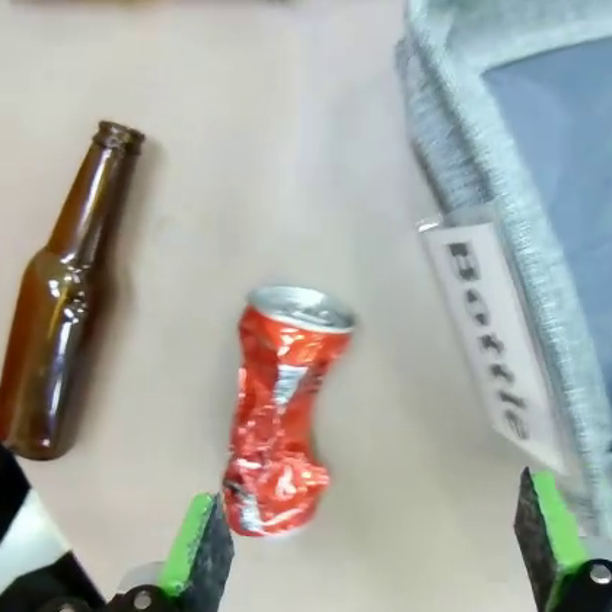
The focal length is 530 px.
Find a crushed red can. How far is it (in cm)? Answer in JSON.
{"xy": [296, 328], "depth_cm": 22.2}
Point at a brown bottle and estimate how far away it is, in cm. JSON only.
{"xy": [60, 299], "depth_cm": 25.0}
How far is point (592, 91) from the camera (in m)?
0.20
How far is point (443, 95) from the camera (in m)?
0.17
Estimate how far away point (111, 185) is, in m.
0.24
